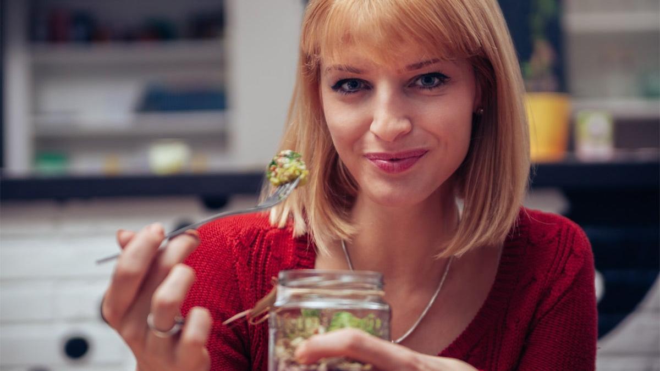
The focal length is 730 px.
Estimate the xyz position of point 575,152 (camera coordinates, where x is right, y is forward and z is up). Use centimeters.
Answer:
(132, 389, 18)

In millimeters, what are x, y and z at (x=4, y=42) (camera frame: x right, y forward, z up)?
(-2054, 4578, 906)

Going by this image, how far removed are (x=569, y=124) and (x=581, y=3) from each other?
0.71 m

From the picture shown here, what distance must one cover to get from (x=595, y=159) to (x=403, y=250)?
2.92ft

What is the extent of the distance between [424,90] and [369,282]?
36cm

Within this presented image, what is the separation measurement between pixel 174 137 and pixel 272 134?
3.21ft

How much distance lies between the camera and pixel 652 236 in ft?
5.82

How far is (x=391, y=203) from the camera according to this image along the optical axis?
0.95 meters

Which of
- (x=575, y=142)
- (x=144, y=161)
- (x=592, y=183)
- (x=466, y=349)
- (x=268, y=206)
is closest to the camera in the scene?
(x=268, y=206)

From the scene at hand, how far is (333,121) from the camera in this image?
983 mm

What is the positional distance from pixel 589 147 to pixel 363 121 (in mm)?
1880

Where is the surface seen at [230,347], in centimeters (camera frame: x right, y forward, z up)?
(-15, 107, -24)

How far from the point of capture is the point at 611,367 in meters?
1.71

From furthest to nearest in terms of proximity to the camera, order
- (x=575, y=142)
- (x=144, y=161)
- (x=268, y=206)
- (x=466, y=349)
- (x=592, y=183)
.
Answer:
1. (x=144, y=161)
2. (x=575, y=142)
3. (x=592, y=183)
4. (x=466, y=349)
5. (x=268, y=206)

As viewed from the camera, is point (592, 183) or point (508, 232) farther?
point (592, 183)

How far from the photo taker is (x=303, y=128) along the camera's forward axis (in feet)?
3.79

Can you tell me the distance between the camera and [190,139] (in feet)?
15.7

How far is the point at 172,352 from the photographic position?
66 cm

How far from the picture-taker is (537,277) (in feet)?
3.81

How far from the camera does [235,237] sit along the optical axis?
1.17 metres

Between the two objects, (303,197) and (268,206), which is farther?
(303,197)

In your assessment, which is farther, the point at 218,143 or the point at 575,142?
the point at 218,143

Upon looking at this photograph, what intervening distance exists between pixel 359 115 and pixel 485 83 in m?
0.23
